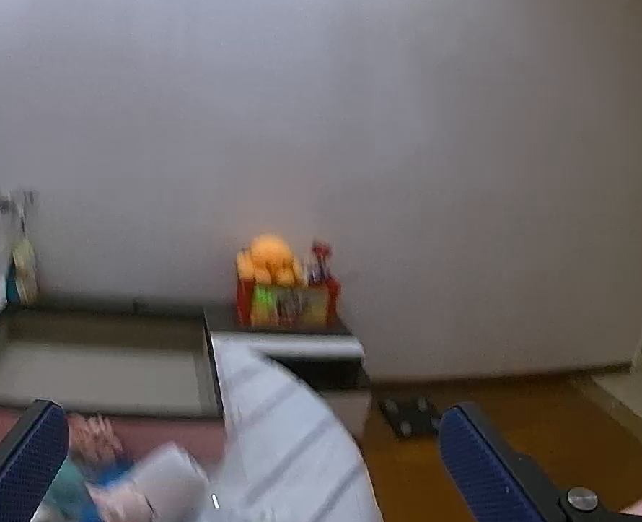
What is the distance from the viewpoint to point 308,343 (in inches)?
53.65

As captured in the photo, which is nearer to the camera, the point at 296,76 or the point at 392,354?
the point at 296,76

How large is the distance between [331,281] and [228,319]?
365mm

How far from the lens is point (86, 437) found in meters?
0.30

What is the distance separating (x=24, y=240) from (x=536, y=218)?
209.6 centimetres

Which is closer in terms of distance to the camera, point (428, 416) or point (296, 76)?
point (296, 76)

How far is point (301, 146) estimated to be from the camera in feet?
4.94

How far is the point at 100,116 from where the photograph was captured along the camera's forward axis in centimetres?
128.1

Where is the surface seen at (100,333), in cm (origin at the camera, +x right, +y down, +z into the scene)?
(-28.3, 9.3, 52.0)

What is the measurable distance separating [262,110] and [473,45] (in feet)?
3.01

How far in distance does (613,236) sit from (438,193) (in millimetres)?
1241

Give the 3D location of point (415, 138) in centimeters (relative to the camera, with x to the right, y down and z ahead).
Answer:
(36.7, -45.8, 162.1)

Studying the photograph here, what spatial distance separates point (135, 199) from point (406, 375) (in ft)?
4.36

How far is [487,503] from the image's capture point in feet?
0.28

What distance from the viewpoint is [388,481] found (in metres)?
1.33

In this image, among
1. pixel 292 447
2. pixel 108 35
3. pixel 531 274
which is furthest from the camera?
pixel 531 274

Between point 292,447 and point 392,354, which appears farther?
point 392,354

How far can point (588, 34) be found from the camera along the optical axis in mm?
1723

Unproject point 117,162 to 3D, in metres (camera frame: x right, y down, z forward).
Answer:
(-0.664, -0.336, 1.339)

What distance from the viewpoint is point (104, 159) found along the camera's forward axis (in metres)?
1.32

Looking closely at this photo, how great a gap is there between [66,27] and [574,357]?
2.87 metres

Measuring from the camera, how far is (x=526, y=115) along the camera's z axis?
1.74m

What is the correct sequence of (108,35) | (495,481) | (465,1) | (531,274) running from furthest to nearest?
(531,274)
(465,1)
(108,35)
(495,481)
